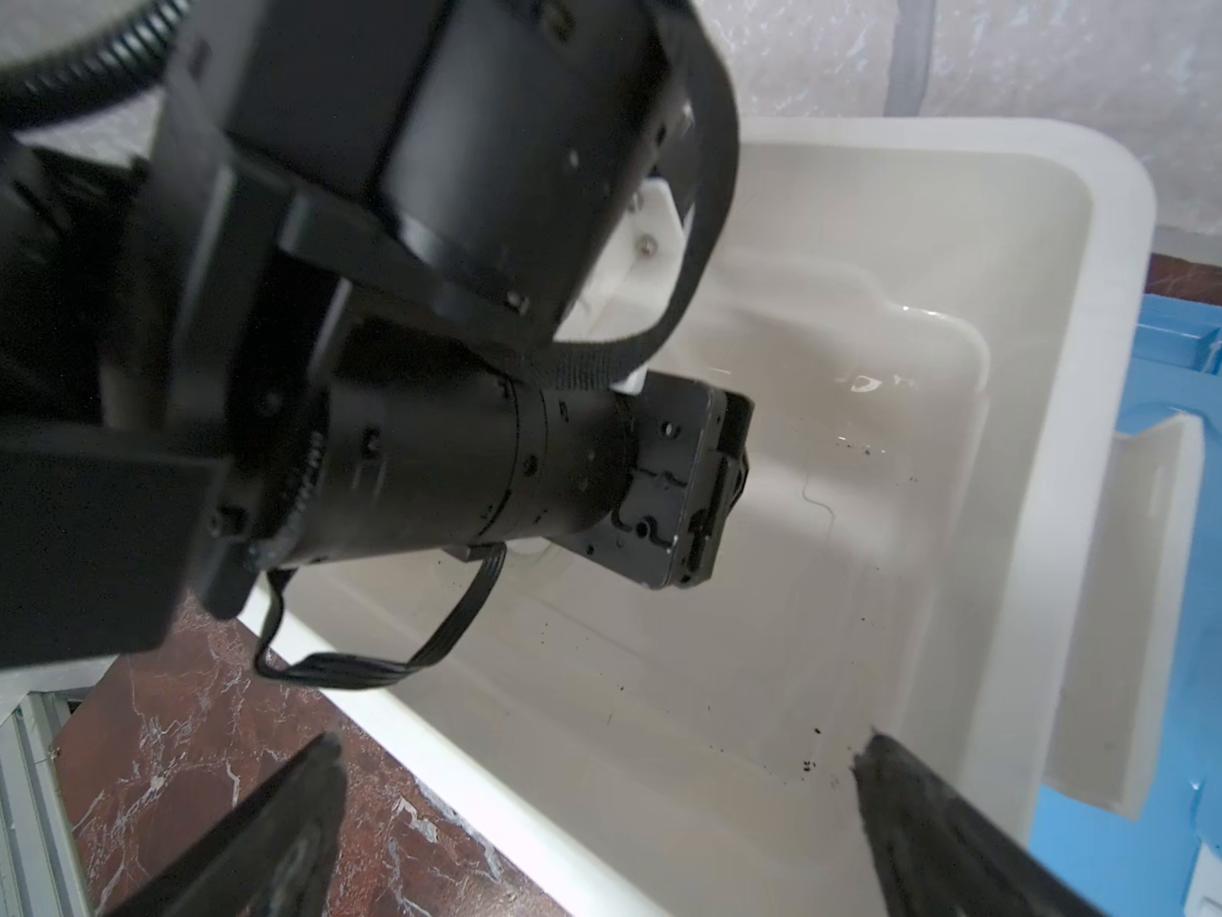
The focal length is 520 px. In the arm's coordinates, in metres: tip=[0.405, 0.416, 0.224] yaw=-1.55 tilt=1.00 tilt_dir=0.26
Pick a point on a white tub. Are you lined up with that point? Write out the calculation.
White tub: pixel (637, 730)
Going straight down, the gripper lands at: (732, 754)
Offset right in the picture ≈ -0.050 m
Offset up in the picture ≈ 0.011 m
Picture right, in the arm's axes = (cos(yaw), sin(yaw)) = (cos(-1.55), sin(-1.55)) = (0.021, -1.000)
Picture up, in the arm's axes = (-sin(yaw), cos(yaw)) = (1.000, 0.021)
Move = offset right × picture right + offset up × picture up = -0.050 × (0.021, -1.000) + 0.011 × (1.000, 0.021) = (0.010, 0.050) m
New position = tip + move = (0.405, 0.416) + (0.010, 0.050) = (0.415, 0.466) m
Distance to move = √(0.010² + 0.050²) = 0.051 m
Lined up (within 0.02 m)? 0.051 ≥ 0.02, so no
